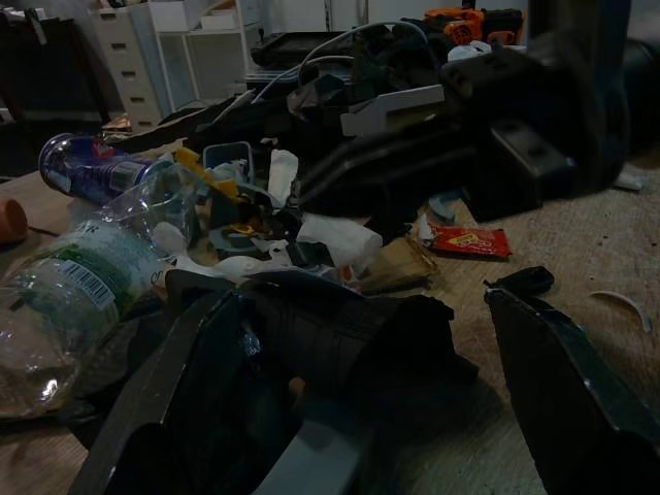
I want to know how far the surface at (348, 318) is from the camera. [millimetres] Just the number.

165

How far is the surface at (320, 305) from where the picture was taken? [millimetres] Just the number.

175

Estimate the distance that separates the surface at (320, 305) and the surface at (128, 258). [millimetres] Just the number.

115

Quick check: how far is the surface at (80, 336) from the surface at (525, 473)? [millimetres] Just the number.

207

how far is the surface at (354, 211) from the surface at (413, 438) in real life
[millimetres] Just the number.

106

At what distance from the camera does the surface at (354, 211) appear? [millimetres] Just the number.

175

